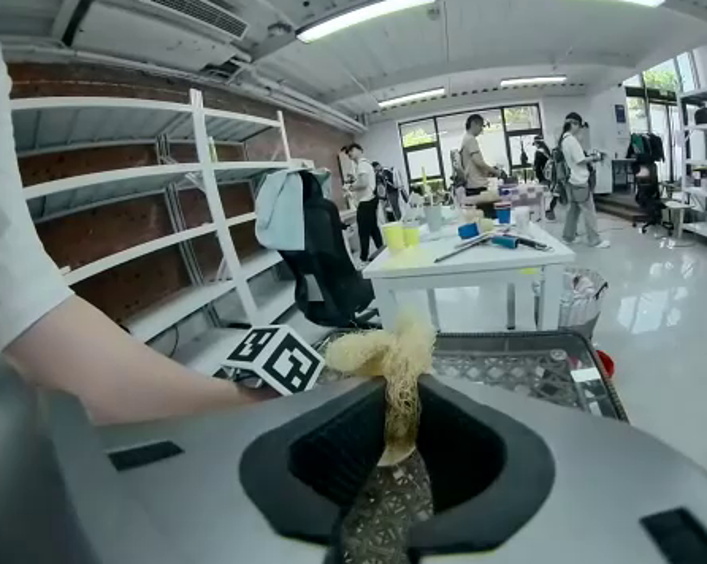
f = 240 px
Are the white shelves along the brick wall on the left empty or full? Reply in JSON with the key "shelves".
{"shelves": "empty"}
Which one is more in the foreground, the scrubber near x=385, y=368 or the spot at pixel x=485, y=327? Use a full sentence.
Weighing the scrubber near x=385, y=368 against the spot at pixel x=485, y=327 for camera distance, the nearer is the scrubber near x=385, y=368.
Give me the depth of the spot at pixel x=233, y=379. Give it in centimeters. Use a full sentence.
The camera sees the spot at pixel x=233, y=379 at a depth of 25.8 cm.
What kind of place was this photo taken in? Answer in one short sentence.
It is a bright indoor workspace with white shelves, tables and a shiny pale floor.
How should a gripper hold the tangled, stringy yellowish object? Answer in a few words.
Pinch its bunched middle firmly
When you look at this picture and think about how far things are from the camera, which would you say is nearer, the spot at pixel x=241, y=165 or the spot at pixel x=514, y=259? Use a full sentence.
Between the spot at pixel x=241, y=165 and the spot at pixel x=514, y=259, the one more in the foreground is the spot at pixel x=514, y=259.
